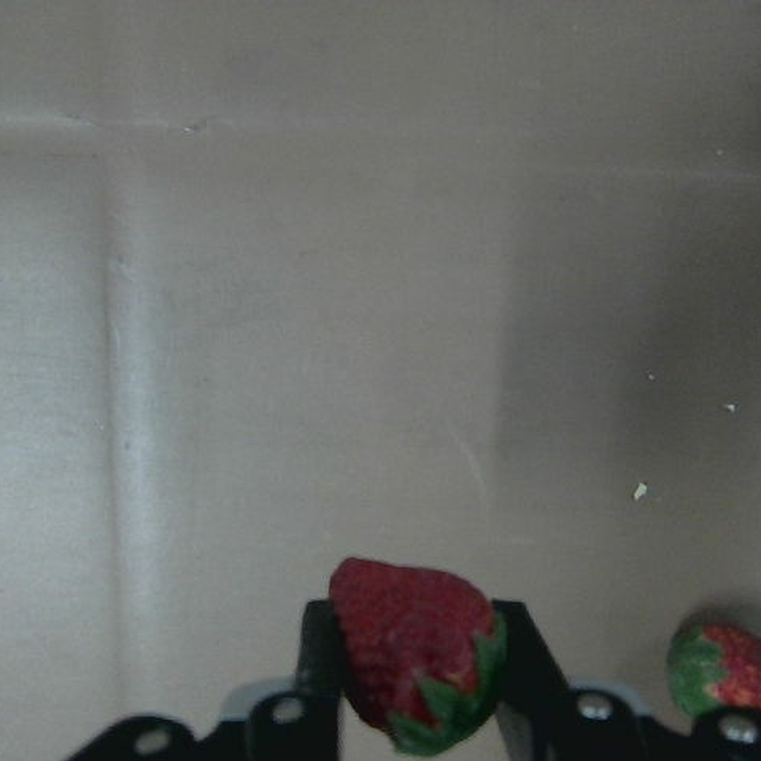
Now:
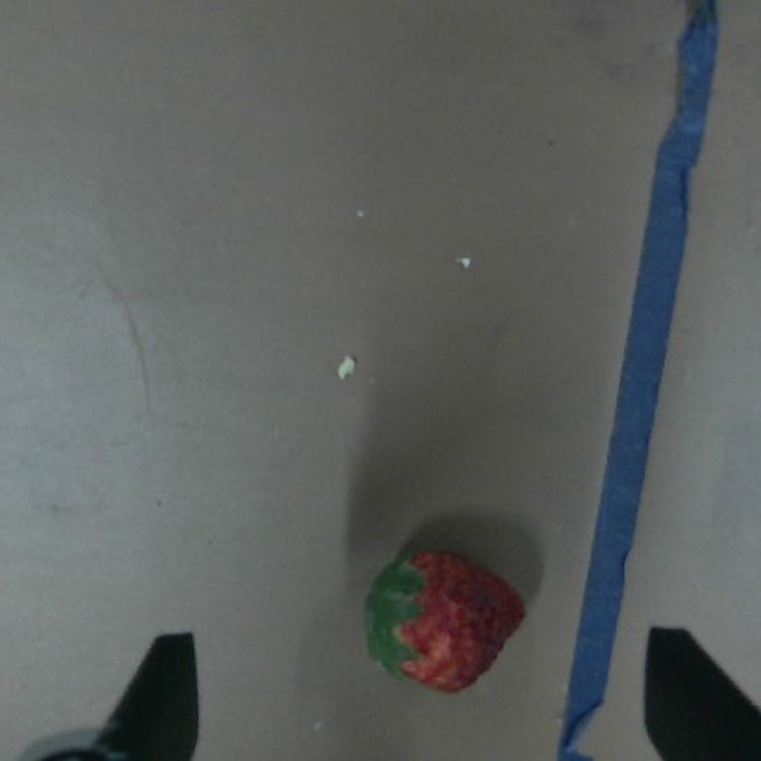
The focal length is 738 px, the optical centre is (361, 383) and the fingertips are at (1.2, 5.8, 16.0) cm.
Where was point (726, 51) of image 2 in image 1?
out of view
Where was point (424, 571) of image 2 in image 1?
[718, 642]
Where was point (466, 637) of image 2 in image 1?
out of view
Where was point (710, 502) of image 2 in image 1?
out of view
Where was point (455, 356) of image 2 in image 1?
[722, 477]
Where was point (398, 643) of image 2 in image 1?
[709, 697]
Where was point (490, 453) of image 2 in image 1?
[747, 546]
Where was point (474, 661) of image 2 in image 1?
out of view
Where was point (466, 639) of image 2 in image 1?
out of view
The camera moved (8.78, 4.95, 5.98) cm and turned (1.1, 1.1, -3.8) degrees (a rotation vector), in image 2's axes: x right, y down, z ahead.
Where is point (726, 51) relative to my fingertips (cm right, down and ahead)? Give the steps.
Match in image 1: out of view, so can't triangulate
Depth by eye: about 17.0 cm
Right of the camera = (x - centre x) * depth / focal length = (726 - 361) * 17.0 / 738 = 8.4 cm
Down from the camera = (y - centre y) * depth / focal length = (51 - 383) * 17.0 / 738 = -7.6 cm
Offset = (right, down, depth) - fingertips = (8.4, -7.6, 17.0) - (1.2, 5.8, 16.0) = (7.2, -13.4, 1.0) cm
Between the fingers? no
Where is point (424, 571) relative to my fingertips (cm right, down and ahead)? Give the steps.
Match in image 1: (718, 642)
Lens distortion: small
Corrected for the turn = (718, 642) rotated by (-1.1, -1.1, 3.8) degrees = (685, 678)
Shift in x = 685 - 424 = 261 px
Pixels from centre = 685 - 361 = 324 px
Depth = (focal length * move right - pixels from centre * move ahead) / shift = (738 * 8.78 - 324 * 5.98) / 261 = (6479.64 - 1937.52) / 261 = 4542.12 / 261 = 17.4 cm
Right of the camera = (x - centre x) * depth / focal length = (424 - 361) * 17.4 / 738 = 1.5 cm
Down from the camera = (y - centre y) * depth / focal length = (571 - 383) * 17.4 / 738 = 4.4 cm
Offset = (right, down, depth) - fingertips = (1.5, 4.4, 17.4) - (1.2, 5.8, 16.0) = (0.3, -1.4, 1.4) cm
Between the fingers? maybe
